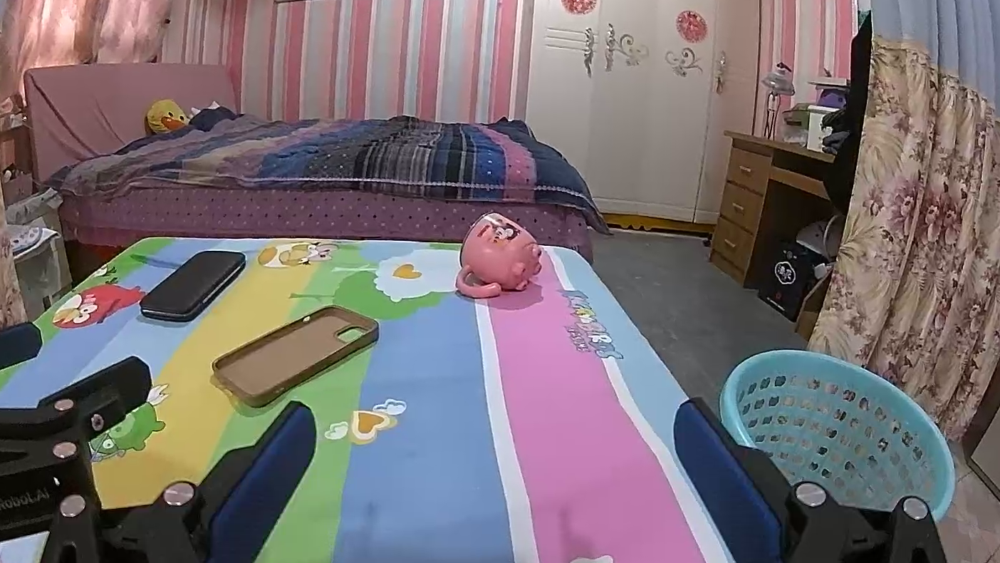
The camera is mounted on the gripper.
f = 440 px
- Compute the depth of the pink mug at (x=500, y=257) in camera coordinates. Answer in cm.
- 47.5 cm.
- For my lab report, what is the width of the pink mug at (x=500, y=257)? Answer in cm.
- I'd say 8.3 cm.
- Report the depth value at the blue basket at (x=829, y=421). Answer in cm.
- 35.1 cm, roughly.
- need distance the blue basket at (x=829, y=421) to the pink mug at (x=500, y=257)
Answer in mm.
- 417 mm
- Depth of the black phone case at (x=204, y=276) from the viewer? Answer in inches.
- Roughly 17.0 in from the viewpoint.
